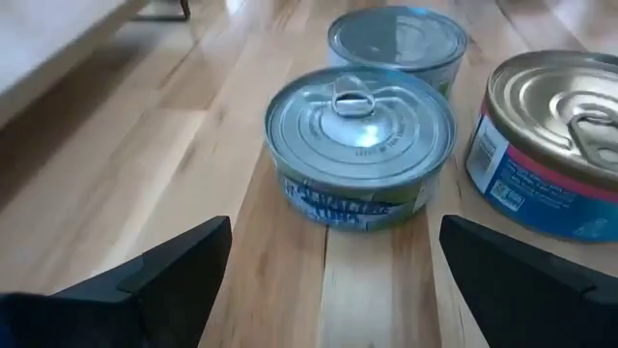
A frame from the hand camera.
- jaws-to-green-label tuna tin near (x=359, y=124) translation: 0.4 inches to the right, then 1.2 inches up, then 1.5 inches forward
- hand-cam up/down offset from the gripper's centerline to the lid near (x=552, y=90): 1.8 inches up
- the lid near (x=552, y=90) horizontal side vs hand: right
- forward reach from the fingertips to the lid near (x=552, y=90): 1.7 inches
